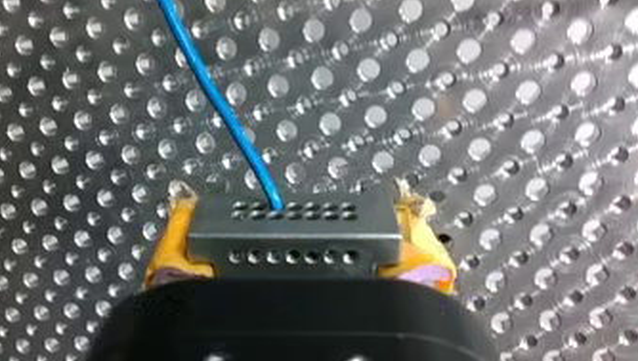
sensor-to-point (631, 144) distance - 22.7 centimeters
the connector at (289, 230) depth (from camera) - 11.4 centimeters
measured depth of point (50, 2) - 26.3 centimeters
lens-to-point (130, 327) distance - 7.9 centimeters
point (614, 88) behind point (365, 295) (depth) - 13.7 centimeters
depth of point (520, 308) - 25.3 centimeters
